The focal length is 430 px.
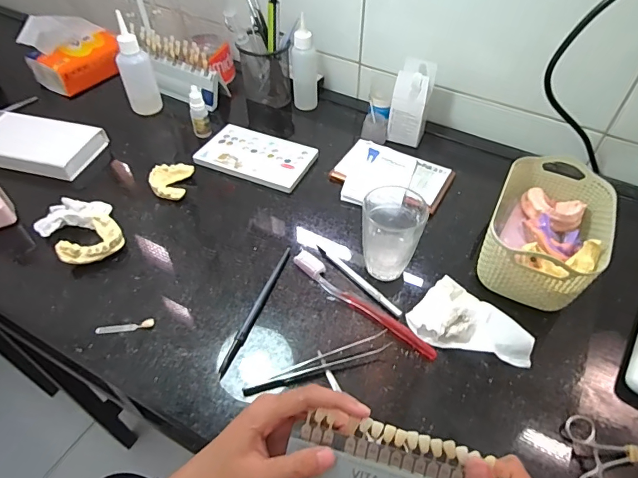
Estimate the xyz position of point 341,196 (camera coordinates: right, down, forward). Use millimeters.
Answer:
(30, -55, 570)

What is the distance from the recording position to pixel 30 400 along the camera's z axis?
47.06 inches

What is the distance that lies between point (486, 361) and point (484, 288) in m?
0.094

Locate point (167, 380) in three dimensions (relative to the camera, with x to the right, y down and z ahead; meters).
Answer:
(-0.142, 0.133, 0.403)

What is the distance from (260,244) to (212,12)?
46.9cm

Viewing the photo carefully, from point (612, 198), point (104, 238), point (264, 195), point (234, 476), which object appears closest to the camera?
point (234, 476)

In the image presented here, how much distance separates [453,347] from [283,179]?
12.25 inches

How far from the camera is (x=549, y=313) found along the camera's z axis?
459 mm

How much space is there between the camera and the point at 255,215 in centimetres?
55.2

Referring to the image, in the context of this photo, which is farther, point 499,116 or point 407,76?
point 499,116

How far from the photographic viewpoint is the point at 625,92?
1.867 ft

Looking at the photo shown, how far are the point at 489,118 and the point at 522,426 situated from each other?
19.74 inches

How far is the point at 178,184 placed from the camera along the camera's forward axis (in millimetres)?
590

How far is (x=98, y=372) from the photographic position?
409mm

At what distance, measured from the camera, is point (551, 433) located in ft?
1.201

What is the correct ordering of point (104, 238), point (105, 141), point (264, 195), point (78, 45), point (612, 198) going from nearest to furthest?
1. point (612, 198)
2. point (104, 238)
3. point (264, 195)
4. point (105, 141)
5. point (78, 45)

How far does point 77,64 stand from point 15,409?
93.4 cm

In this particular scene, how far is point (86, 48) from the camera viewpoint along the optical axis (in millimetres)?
873

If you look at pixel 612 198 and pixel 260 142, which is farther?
pixel 260 142

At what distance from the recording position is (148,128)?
2.329 ft

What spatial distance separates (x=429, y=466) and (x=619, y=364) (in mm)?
286

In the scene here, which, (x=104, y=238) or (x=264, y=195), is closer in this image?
(x=104, y=238)

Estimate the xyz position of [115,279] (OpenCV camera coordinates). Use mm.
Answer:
(-227, 46, 489)
